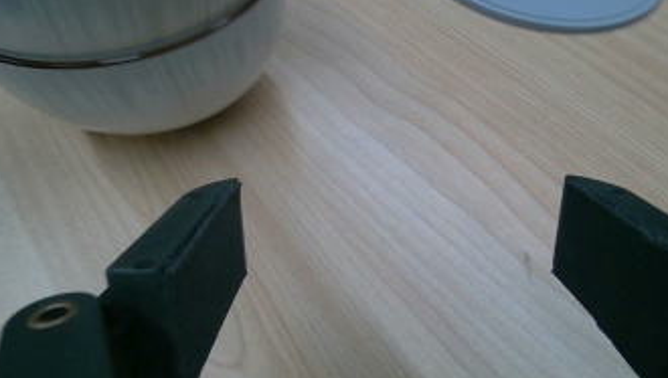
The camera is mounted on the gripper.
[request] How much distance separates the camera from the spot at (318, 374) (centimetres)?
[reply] 14.6
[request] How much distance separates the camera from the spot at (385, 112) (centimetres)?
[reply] 20.3
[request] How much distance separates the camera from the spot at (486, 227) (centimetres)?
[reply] 17.2
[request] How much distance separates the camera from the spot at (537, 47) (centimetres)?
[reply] 22.6
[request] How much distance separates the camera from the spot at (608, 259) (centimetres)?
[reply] 7.9
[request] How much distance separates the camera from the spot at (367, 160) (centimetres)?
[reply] 18.9
